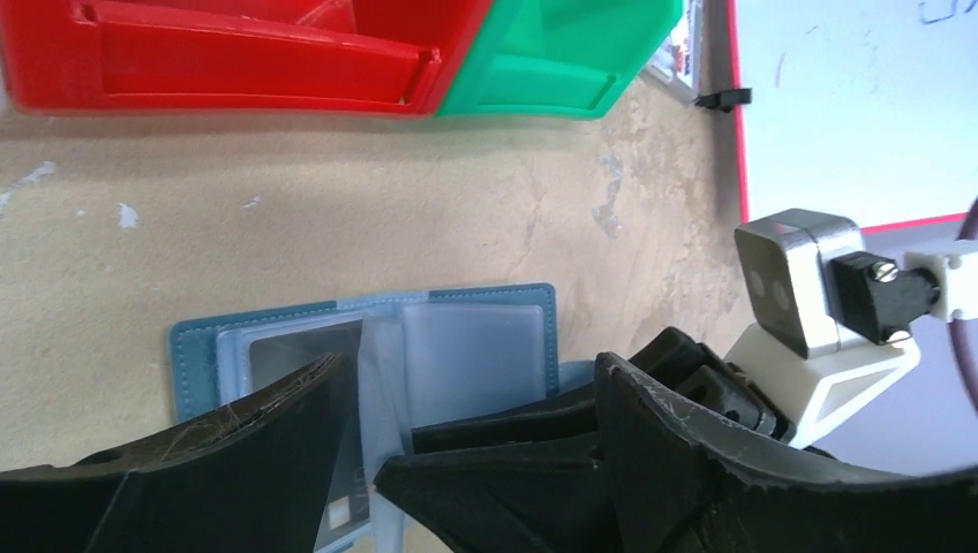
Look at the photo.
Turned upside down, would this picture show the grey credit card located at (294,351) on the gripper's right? Yes.
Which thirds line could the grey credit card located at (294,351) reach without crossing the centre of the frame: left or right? Left.
